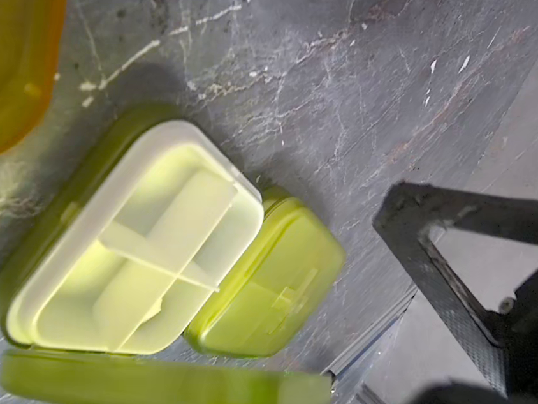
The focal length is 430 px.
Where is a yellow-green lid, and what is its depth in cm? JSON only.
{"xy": [283, 276], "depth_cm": 18.0}
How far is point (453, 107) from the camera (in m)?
0.291
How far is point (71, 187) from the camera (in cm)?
10.5
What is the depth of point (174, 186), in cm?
10.8
